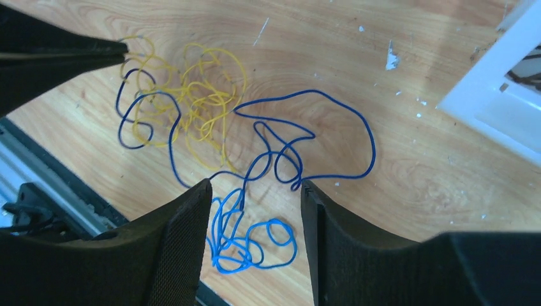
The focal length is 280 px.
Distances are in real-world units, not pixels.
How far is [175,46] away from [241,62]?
0.220 ft

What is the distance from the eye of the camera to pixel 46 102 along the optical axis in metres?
0.32

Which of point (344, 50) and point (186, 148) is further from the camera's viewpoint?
point (186, 148)

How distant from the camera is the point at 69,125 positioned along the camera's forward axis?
0.988 ft

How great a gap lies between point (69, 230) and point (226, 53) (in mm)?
264

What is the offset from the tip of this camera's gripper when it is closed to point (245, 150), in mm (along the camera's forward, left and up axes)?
(65, 12, 21)

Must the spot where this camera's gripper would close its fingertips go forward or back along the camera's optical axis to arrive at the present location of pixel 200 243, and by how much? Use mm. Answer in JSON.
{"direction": "back", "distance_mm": 25}

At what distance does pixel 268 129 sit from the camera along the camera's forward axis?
0.674 ft

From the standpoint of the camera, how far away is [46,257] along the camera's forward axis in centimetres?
4.2

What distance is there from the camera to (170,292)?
8.7cm

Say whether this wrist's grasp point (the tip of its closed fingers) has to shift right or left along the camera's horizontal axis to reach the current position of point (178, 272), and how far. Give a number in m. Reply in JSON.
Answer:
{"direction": "left", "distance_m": 0.025}

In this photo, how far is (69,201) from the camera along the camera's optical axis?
322mm

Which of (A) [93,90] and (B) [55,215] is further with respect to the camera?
(B) [55,215]

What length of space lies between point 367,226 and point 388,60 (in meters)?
0.12

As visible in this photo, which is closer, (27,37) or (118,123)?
(27,37)

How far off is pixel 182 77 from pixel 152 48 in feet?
0.14

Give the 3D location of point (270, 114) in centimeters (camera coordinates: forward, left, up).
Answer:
(20.4, -0.2, 2.7)

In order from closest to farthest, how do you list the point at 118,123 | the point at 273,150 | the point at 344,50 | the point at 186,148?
the point at 344,50, the point at 273,150, the point at 186,148, the point at 118,123

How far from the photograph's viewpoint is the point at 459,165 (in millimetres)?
159

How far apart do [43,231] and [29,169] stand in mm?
96

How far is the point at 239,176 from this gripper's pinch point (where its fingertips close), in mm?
70

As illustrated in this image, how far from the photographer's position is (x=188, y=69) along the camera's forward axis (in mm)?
231

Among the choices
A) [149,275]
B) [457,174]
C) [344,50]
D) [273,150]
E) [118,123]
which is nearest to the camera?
[149,275]

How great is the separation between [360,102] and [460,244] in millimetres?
156

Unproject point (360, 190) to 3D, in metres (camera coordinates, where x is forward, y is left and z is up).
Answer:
(0.183, -0.061, -0.026)

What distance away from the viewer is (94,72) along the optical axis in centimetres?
27.8

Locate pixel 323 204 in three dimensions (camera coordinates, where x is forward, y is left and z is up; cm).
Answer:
(10.6, -2.1, -2.0)
